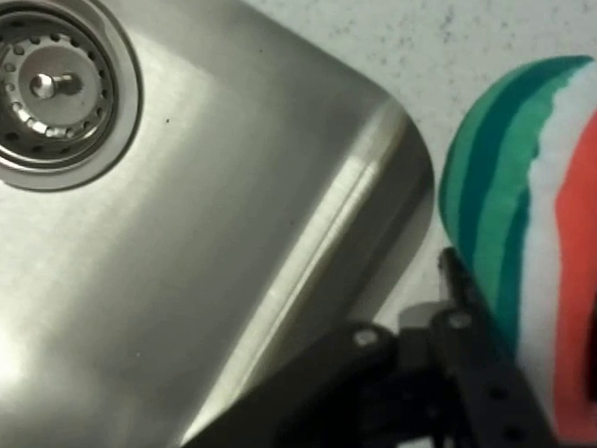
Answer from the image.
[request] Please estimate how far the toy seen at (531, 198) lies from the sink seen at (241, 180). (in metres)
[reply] 0.257 metres
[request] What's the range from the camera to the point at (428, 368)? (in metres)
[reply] 0.119 metres
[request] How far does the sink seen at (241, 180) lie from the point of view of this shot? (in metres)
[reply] 0.376 metres
